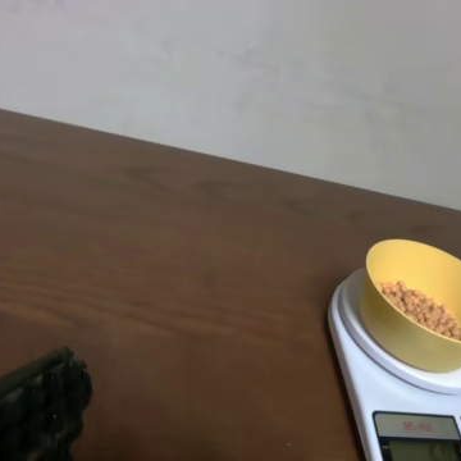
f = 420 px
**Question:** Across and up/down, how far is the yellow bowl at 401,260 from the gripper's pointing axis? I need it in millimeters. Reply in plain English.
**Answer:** To line the gripper up with the yellow bowl at 401,260 in its own frame, it should move 102 mm right and 114 mm down.

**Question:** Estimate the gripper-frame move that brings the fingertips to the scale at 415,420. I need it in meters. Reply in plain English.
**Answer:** The fingertips will meet the scale at 415,420 after a gripper-frame move of 0.090 m right, 0.170 m down and 0.128 m forward.

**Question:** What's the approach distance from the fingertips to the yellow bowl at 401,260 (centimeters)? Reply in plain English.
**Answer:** The gripper's remaining advance to be level with the yellow bowl at 401,260 is 25.0 cm.

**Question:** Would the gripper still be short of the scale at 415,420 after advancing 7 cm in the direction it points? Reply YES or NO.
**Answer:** YES.

